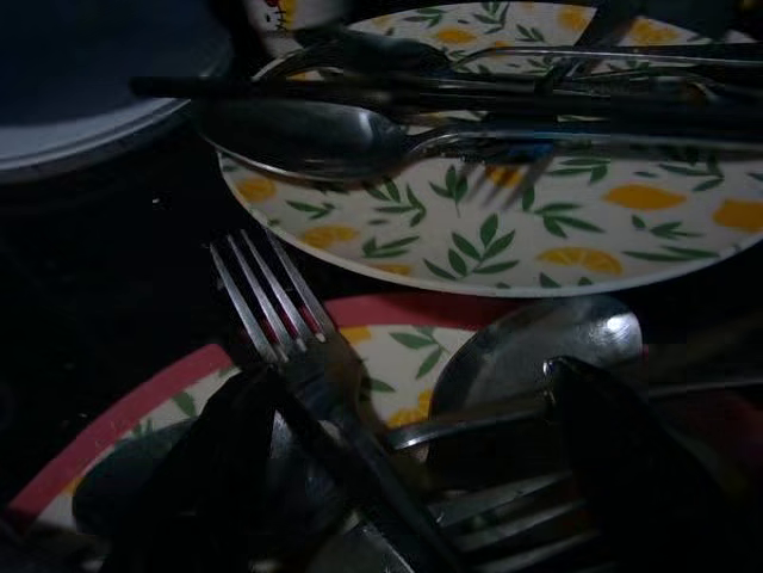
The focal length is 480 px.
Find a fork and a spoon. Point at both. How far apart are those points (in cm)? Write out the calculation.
Fork: pixel (280, 324), depth: about 15.3 cm
Spoon: pixel (537, 359), depth: about 13.4 cm
Offset in the image plane: about 7.6 cm
Depth offset = 15.3 - 13.4 = 1.9 cm
Distance = sqrt(offset in the image plane^2 + depth offset^2) = sqrt(7.6^2 + 1.9^2) = 7.8 cm
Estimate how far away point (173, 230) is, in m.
0.23
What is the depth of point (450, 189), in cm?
15.5
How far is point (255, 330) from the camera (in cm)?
15.4
